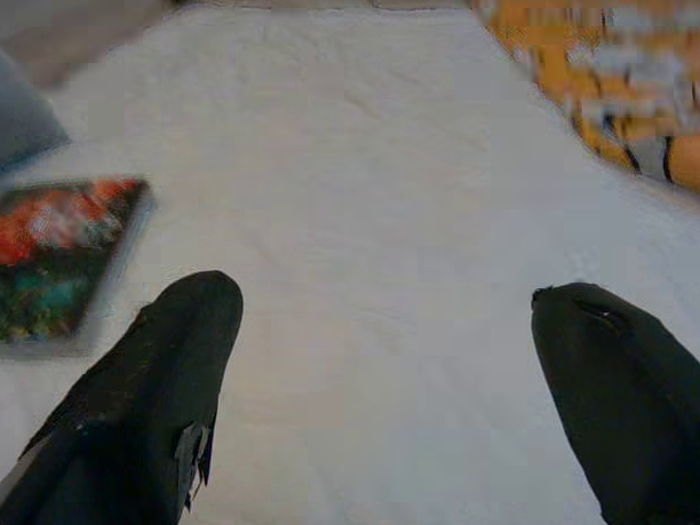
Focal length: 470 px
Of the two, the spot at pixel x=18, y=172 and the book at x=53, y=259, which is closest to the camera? the book at x=53, y=259
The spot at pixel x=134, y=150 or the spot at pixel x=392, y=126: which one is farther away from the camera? the spot at pixel x=392, y=126
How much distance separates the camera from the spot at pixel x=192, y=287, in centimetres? about 9.0 centimeters
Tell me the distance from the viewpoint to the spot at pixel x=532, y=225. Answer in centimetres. about 43.3 centimeters
